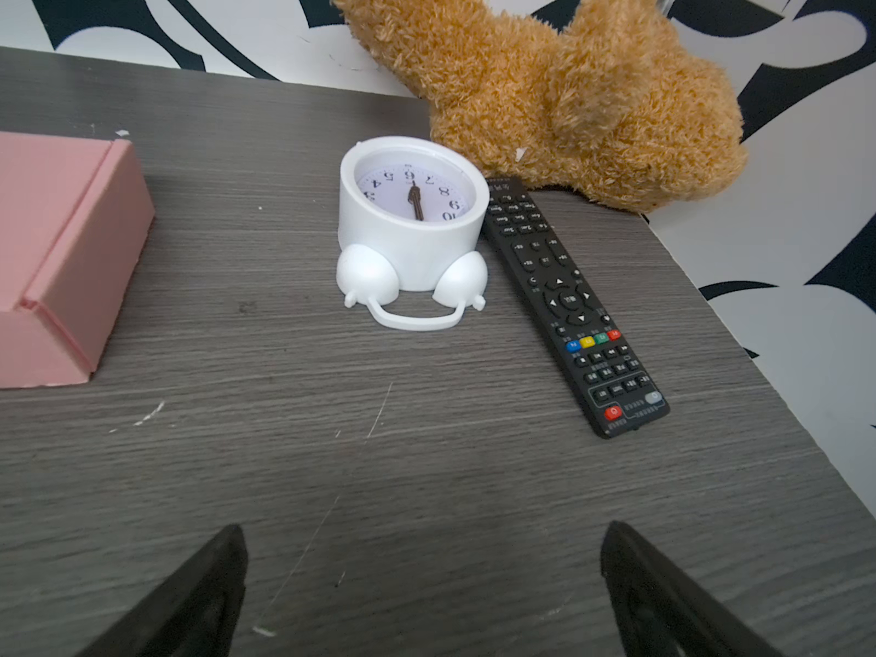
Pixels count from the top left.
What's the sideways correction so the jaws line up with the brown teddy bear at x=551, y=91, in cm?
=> Taken left-right from the claw, the brown teddy bear at x=551, y=91 is located 7.3 cm to the right.
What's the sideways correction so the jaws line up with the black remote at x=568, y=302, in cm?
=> Taken left-right from the claw, the black remote at x=568, y=302 is located 7.8 cm to the right.
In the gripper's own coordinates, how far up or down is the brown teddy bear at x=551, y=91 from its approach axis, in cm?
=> The gripper's vertical error to the brown teddy bear at x=551, y=91, expressed in its own frame, is 11.1 cm up.
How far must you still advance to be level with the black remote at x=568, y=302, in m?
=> Counting only the direction the gripper points, the black remote at x=568, y=302 is ahead of the jaw tips by 0.139 m.
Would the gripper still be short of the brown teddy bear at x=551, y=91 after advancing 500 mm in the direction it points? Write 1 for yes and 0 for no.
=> 0
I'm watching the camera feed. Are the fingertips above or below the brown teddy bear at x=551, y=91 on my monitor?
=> In the image, the fingertips are below the brown teddy bear at x=551, y=91.
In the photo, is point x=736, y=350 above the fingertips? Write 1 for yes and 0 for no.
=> 1.
